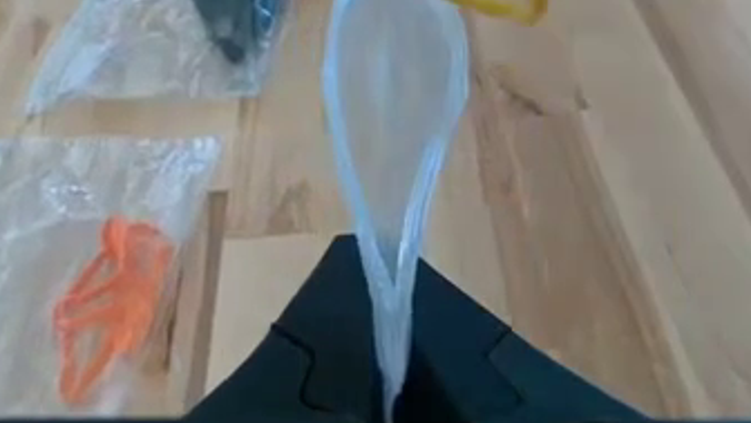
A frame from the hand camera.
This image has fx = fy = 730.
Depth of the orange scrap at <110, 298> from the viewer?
about 31.4 centimeters

